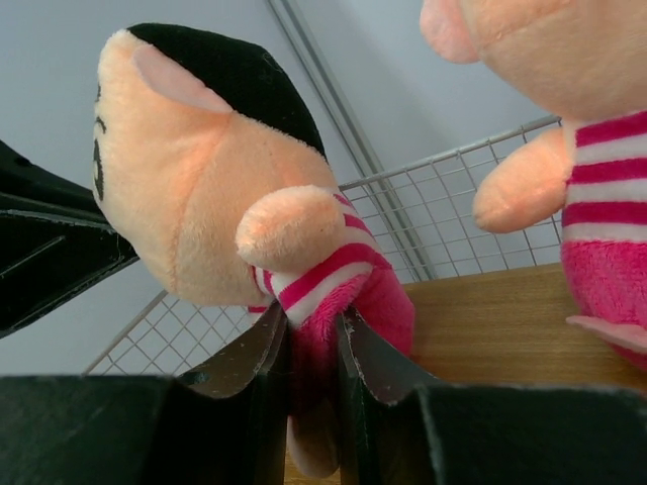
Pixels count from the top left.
Comparing how far the point at [119, 174] and the point at [436, 125] are from the camera, the nearer is the point at [119, 174].
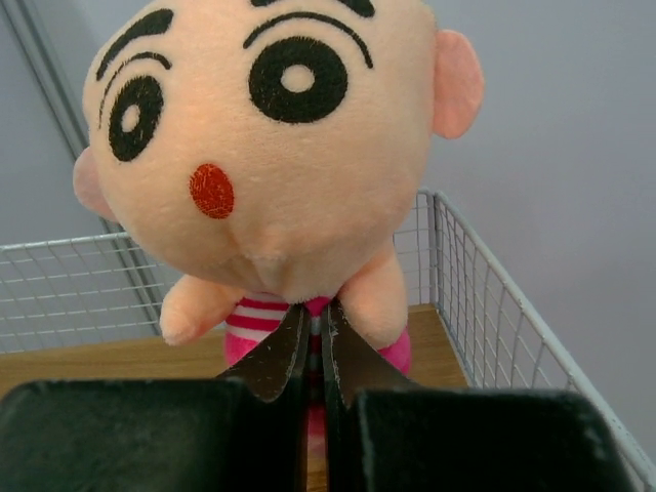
Comparing how far the point at [424, 106] and the point at [141, 374] are from the camera, the nearer is the point at [424, 106].
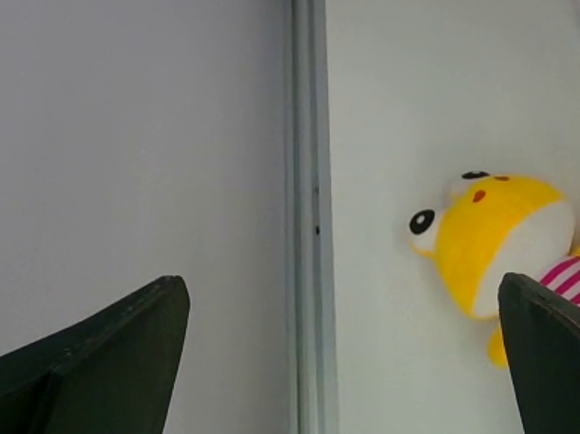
Comparing how far the point at [36, 418] and the point at [254, 328] are from the camera, the nearer is the point at [36, 418].
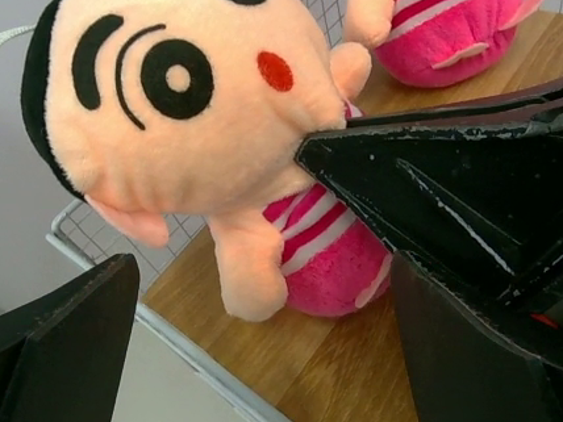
Comparing how far the point at [17, 51] and the point at [69, 289] are from the camera, the nearer is the point at [69, 289].
